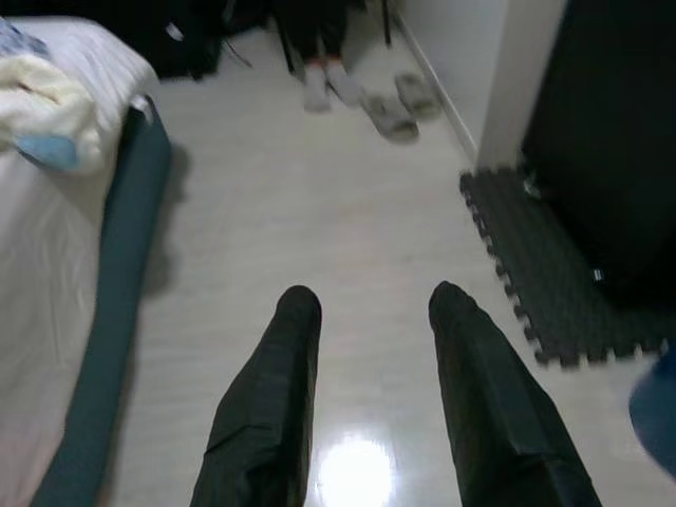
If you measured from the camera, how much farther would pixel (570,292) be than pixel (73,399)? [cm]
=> 21.6 centimetres
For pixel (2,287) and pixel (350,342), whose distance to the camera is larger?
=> pixel (350,342)
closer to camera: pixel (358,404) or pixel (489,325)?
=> pixel (489,325)
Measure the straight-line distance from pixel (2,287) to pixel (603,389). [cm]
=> 105.4 centimetres
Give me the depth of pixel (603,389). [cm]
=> 84.7 centimetres
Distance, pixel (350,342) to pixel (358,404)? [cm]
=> 13.4 centimetres
